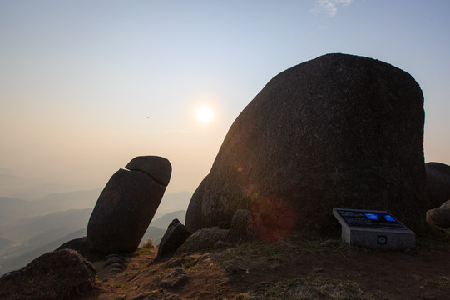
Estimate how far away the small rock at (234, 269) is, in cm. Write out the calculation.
Opposite edges: (224, 268), (245, 270)
Real size ≈ 36.5 cm
Size in the image = √((245 − 224)² + (270 − 268)²) = 21 px
Focal length ≈ 290 px
Distance from the camera = focal length × real size / size in the image = 290 × 36.5 / 21 = 504.0 cm
